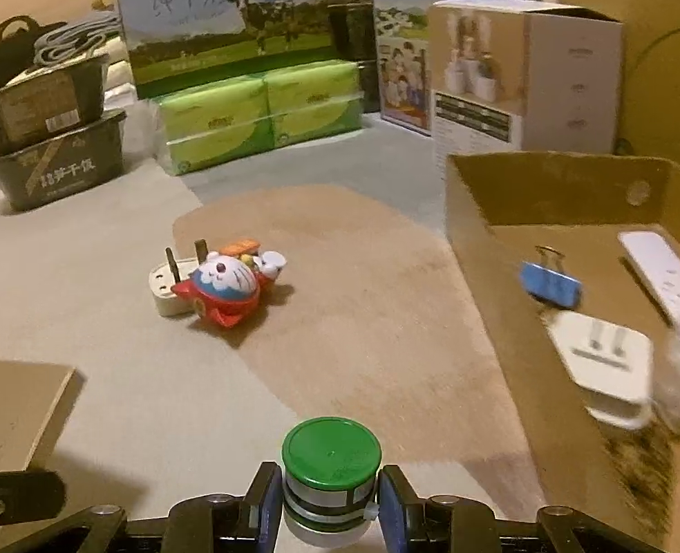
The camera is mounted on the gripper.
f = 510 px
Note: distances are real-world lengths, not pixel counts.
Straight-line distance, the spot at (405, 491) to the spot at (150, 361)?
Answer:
~23.7 centimetres.
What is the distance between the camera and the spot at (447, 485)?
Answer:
~21.4 centimetres.
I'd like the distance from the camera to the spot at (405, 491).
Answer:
~10.9 centimetres.
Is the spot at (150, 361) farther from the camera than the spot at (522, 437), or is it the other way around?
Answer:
The spot at (150, 361).
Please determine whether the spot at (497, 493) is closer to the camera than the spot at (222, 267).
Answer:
Yes.
